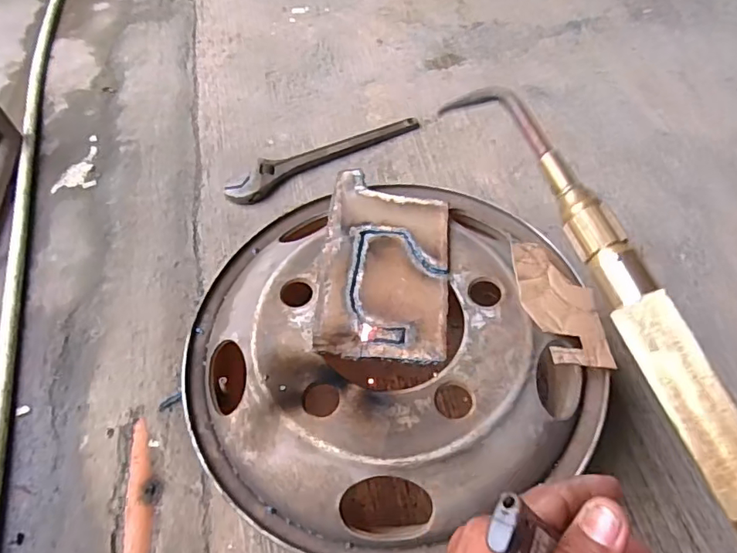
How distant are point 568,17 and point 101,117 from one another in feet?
3.588

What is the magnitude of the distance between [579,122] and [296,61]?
24.85 inches

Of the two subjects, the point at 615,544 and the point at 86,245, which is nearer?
the point at 615,544

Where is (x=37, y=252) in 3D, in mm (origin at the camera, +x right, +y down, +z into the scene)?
(-552, -40, 886)

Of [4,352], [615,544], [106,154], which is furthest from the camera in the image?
[106,154]

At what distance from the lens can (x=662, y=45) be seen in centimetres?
114.0

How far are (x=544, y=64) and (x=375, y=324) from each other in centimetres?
88.5

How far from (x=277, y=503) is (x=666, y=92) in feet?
3.481

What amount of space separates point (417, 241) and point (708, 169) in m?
0.653

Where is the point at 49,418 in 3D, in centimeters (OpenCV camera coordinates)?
(-42.6, 19.1, 71.3)

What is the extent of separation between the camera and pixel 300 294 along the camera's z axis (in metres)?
0.553

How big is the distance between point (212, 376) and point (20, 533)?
327 millimetres

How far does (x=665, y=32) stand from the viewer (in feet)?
3.834

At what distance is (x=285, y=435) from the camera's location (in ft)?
1.559

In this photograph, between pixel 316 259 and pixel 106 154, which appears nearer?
pixel 316 259

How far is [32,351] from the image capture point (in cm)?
76.9

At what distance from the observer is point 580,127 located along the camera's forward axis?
99.2 centimetres

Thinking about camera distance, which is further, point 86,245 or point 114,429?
point 86,245

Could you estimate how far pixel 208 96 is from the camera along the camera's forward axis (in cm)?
112.5

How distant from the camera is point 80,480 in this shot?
65.8 cm

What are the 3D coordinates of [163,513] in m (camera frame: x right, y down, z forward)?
(-0.243, 0.281, 0.629)

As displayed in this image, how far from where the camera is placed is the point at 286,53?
3.966ft

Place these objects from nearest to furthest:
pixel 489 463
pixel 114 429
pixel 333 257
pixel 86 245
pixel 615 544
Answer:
pixel 615 544
pixel 489 463
pixel 333 257
pixel 114 429
pixel 86 245
